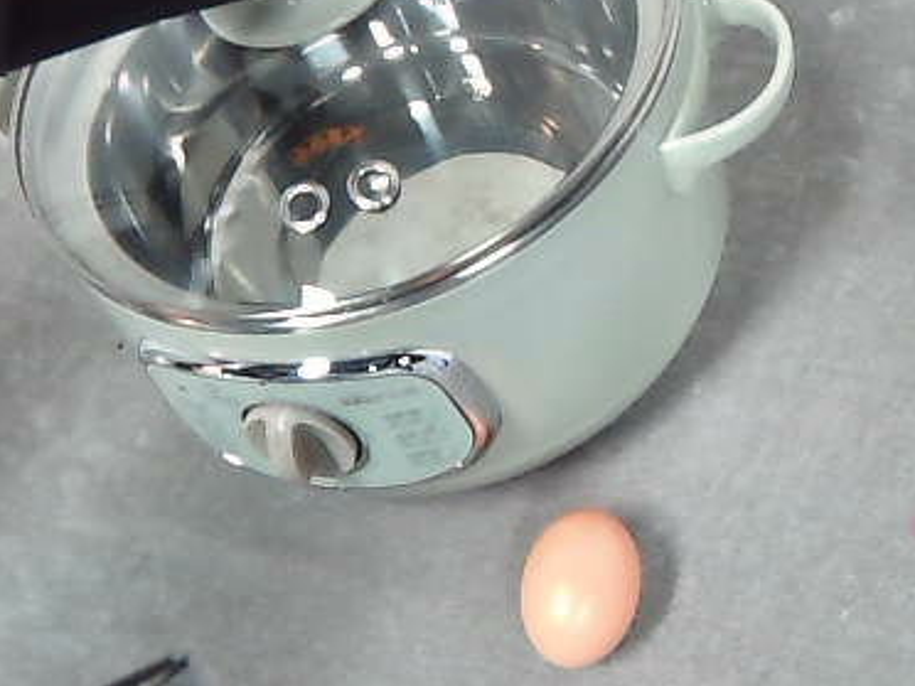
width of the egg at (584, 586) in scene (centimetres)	4.4
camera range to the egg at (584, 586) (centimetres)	38.3
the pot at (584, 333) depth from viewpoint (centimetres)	37.6
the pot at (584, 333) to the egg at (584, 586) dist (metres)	0.087
